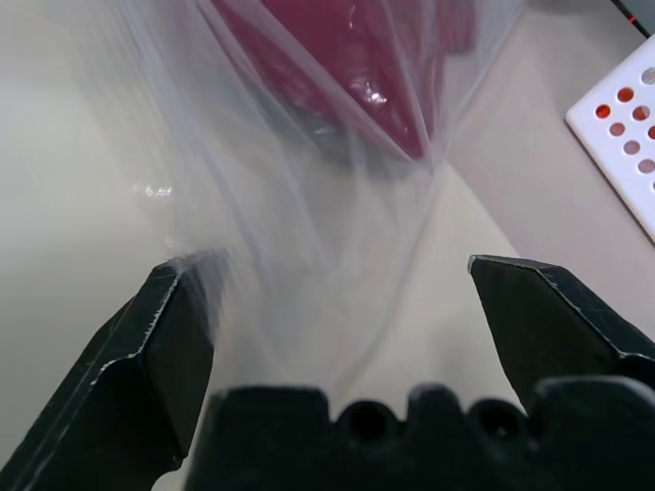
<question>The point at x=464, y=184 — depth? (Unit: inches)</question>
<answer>8.1</answer>
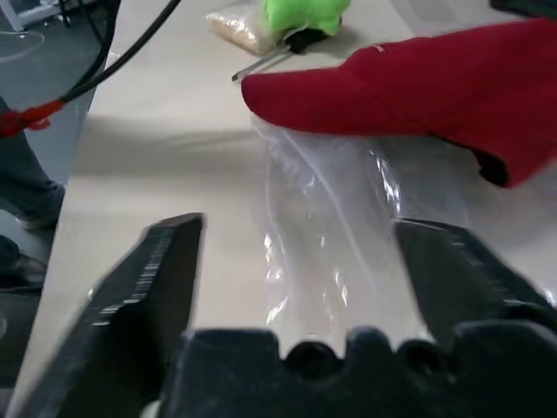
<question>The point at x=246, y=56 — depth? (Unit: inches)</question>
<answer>14.6</answer>
